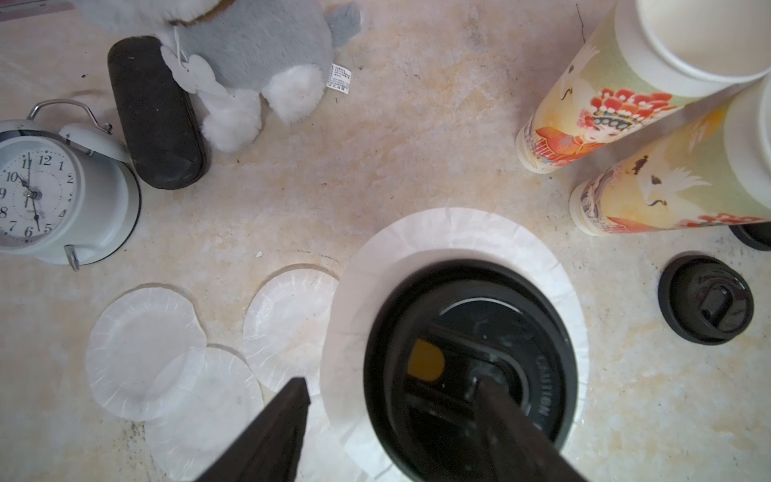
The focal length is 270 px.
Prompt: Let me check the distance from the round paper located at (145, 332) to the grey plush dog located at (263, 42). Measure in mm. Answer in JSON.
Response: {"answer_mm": 288}

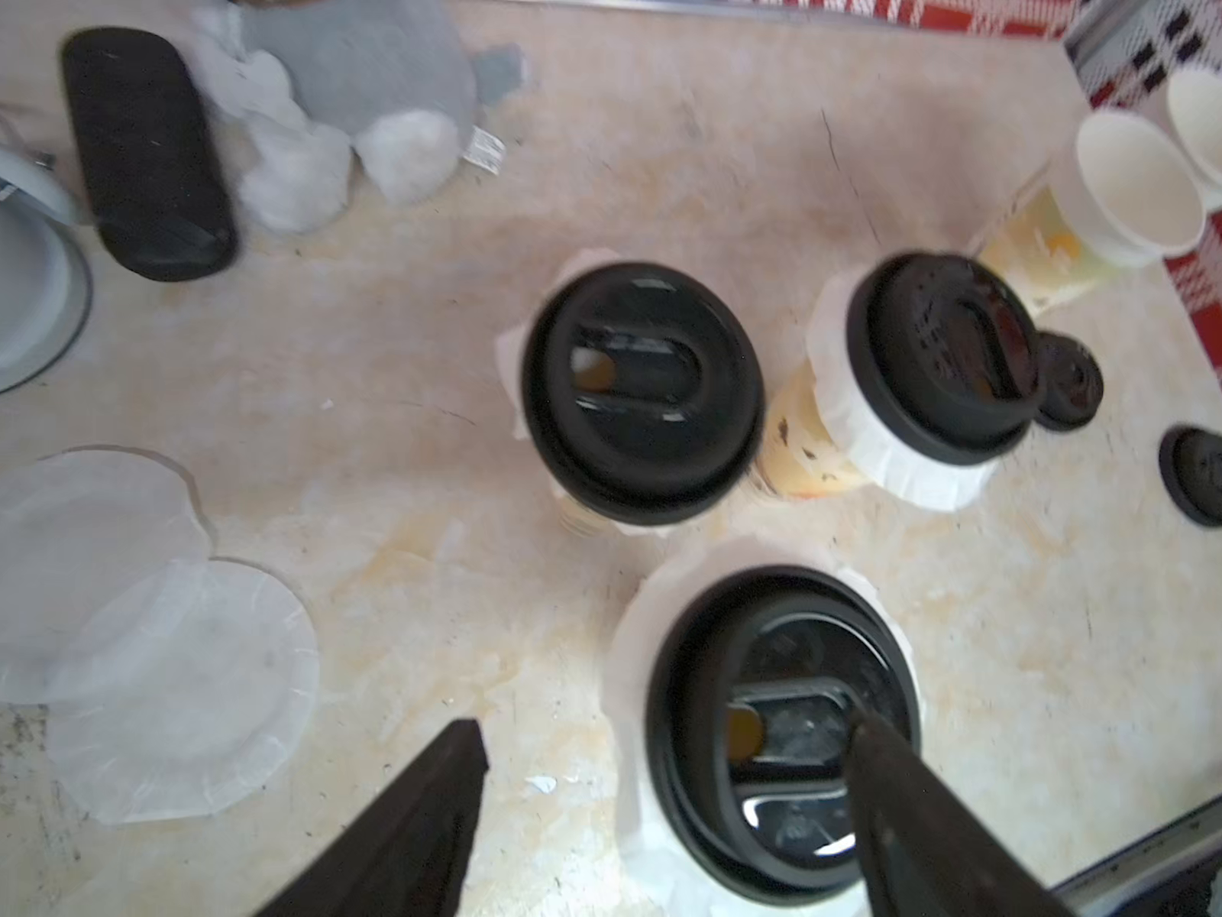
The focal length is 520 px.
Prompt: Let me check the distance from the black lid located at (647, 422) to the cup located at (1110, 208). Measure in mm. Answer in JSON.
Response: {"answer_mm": 300}

